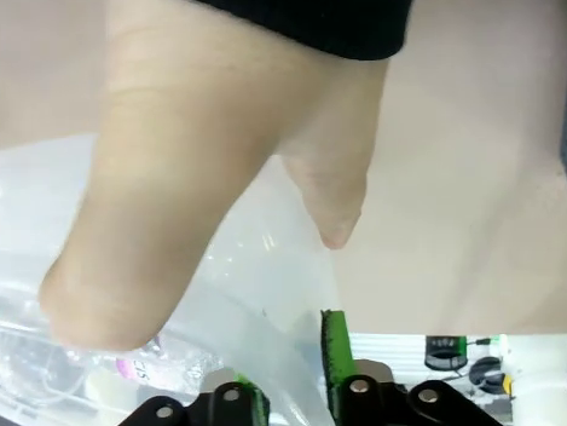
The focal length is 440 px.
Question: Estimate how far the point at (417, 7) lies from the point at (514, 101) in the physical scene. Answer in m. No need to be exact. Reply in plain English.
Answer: Between the point at (514, 101) and the point at (417, 7), the distance is 0.11 m.

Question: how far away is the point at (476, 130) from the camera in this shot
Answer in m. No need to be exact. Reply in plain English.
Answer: The distance from the camera to the point at (476, 130) is 0.34 m.

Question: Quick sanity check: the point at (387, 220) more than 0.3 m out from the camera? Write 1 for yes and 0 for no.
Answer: 1

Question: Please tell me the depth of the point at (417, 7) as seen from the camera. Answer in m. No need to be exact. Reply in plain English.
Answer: Along the camera's viewing axis, the point at (417, 7) is 0.28 m out.

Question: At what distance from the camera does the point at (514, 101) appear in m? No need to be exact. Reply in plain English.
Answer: In this image, the depth of the point at (514, 101) is roughly 0.31 m.

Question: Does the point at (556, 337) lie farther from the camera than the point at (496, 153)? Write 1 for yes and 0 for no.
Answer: 1

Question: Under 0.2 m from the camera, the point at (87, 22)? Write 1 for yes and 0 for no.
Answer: 0

